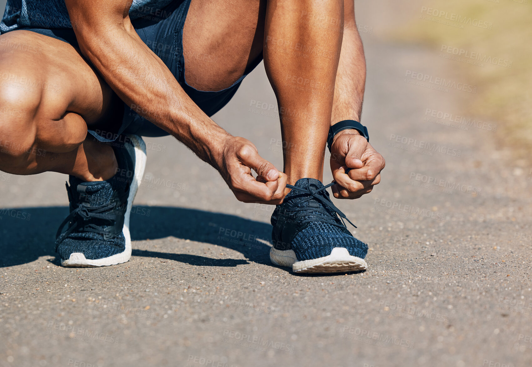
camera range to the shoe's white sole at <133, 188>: 131 cm.
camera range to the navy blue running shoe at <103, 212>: 126 cm.
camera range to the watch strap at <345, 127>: 122 cm.
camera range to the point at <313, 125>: 119 cm.
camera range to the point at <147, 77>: 110 cm.
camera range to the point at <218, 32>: 125 cm.
